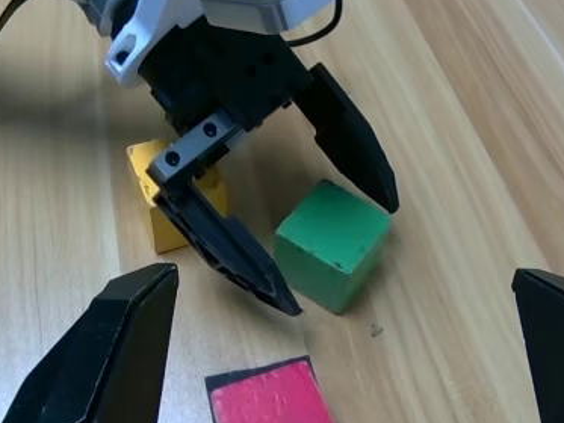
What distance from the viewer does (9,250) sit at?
12.20 inches

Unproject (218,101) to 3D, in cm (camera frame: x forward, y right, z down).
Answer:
(25.0, -2.6, -4.5)

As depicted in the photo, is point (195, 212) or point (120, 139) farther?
point (120, 139)

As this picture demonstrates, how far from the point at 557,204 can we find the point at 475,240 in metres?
0.057

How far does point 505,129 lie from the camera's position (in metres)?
0.366

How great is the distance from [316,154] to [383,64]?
89mm

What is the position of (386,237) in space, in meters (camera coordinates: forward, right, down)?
(0.287, 0.050, 0.013)

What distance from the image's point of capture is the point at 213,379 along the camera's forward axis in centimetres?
26.9

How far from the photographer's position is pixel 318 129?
299 mm

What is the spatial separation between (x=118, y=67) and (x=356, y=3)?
237 mm

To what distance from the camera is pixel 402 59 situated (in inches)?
15.78

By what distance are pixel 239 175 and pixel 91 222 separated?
85mm

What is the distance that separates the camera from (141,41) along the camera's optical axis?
23.4cm

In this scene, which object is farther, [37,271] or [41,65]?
[41,65]

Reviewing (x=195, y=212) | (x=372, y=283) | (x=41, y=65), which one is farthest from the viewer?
(x=41, y=65)

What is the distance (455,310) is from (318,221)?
0.270 feet

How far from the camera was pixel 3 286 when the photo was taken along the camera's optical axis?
29.7 cm

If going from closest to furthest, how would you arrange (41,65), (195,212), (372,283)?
(195,212) < (372,283) < (41,65)

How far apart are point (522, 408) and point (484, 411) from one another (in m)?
0.018

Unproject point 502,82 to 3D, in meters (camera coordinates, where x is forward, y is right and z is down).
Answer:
(0.390, 0.143, -0.083)

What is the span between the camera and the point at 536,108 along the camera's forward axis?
377 millimetres

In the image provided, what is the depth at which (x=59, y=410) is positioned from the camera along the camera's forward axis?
0.079m
